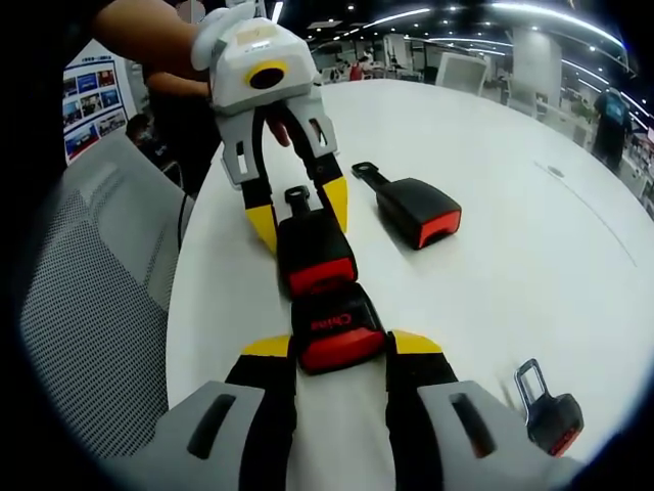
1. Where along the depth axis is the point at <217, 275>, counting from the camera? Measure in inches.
7.0 in
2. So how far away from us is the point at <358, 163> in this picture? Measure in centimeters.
26.6 cm
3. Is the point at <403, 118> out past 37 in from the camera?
no
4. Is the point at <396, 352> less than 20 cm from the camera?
yes
